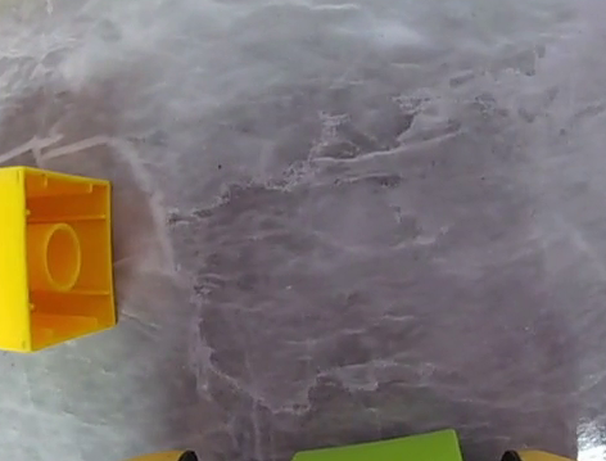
Distance between the surface at column 505, row 167 and the surface at column 570, row 98 please
Use centimeters. A rough figure will do. Reply in plain English. Estimated: 2cm.
the depth at the surface at column 583, row 16 in centimeters? A rough figure will do. Reply in plain English. Depth: 9cm.
What depth would a depth sensor at the camera report for the surface at column 505, row 167 in centimeters? A rough figure will do. Reply in plain English. I'd say 10cm.
Checking: how far is the surface at column 561, row 374 from my camera right now in centimeters? A rough figure will do. Reply in plain English. The surface at column 561, row 374 sits about 10cm away.
I'd like the distance from the camera to the surface at column 141, row 22. Use centimeters. A rough figure will do. Reply in plain English. About 11cm from the camera.
is the surface at column 272, row 225 closer than 6cm to the camera
(yes/no) No
